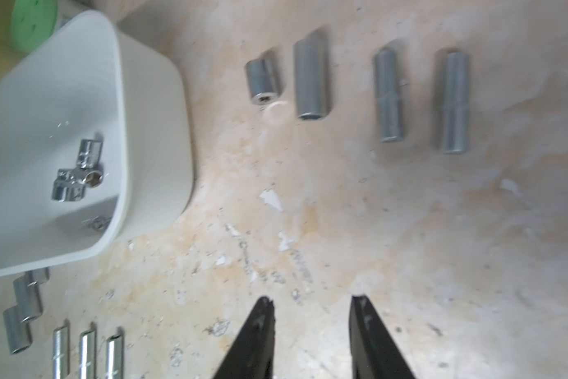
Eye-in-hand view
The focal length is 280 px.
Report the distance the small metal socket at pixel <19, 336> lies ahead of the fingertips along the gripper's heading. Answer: 13.7cm
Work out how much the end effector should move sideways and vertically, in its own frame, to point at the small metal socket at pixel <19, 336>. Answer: 33.5cm to the left; 23.4cm down
